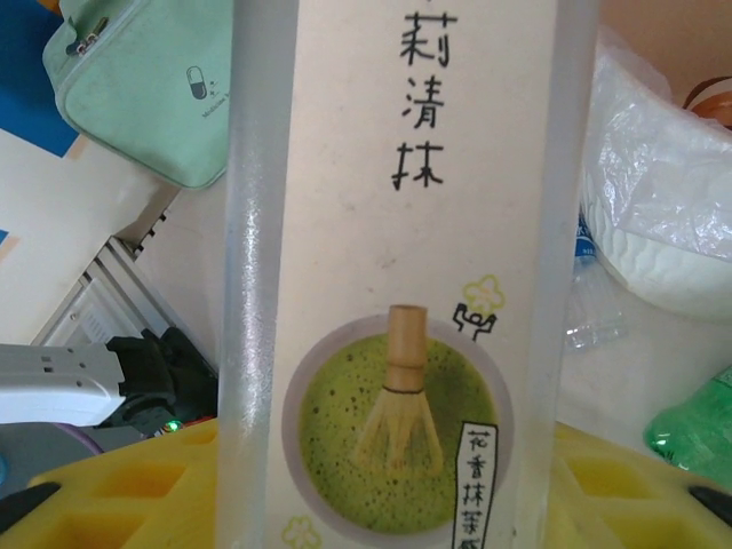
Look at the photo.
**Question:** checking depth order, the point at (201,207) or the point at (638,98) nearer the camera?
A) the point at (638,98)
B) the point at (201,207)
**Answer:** A) the point at (638,98)

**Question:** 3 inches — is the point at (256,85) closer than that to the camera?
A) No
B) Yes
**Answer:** B) Yes

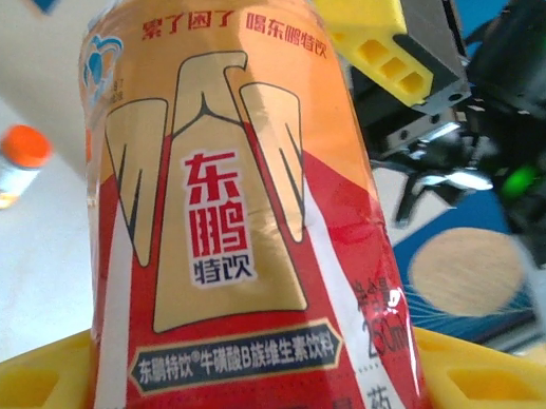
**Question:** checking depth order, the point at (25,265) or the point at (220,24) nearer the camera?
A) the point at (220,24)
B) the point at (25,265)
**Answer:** A) the point at (220,24)

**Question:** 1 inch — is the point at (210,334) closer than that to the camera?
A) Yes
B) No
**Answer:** B) No

